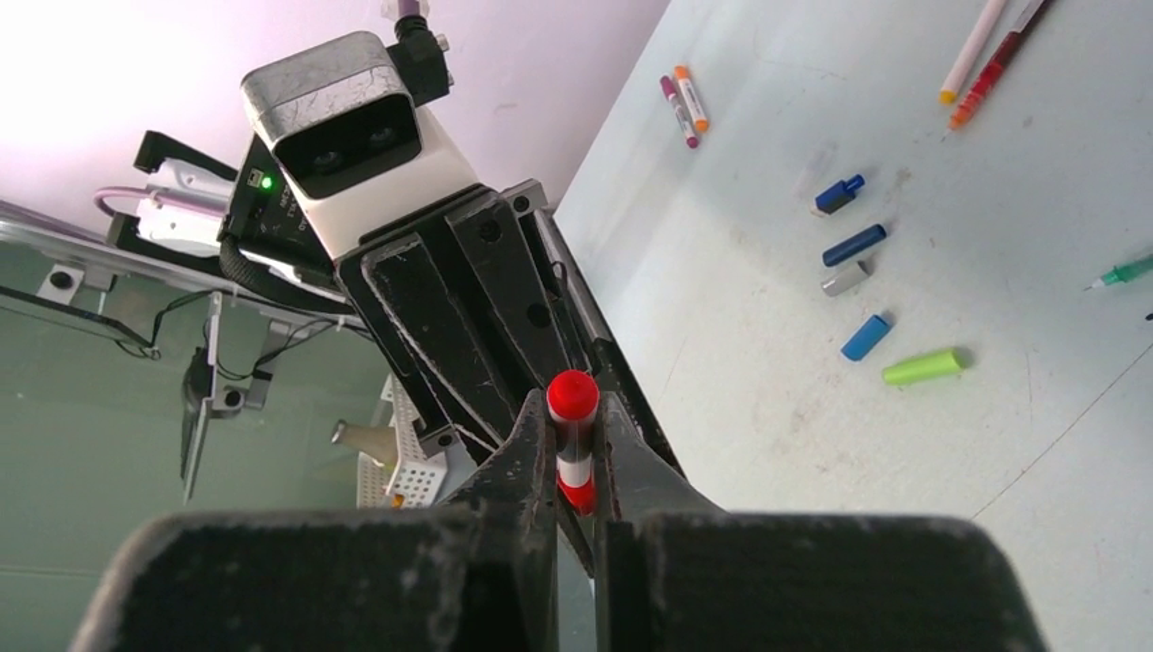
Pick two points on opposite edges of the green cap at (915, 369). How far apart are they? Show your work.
Actual size ≈ 4.0 cm
Edge pixels: (884, 377), (959, 358)
Size in pixels = √((959 − 884)² + (377 − 358)²) = 77 px
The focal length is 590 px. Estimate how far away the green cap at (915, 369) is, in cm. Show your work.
Distance = focal length × actual size ÷ size in pixels = 590 × 4.0 ÷ 77 = 30.6 cm
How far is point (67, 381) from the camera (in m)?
1.04
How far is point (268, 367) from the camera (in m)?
0.98
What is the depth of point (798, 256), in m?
0.43
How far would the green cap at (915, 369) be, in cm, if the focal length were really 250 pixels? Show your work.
Distance = focal length × actual size ÷ size in pixels = 250 × 4.0 ÷ 77 = 13.0 cm
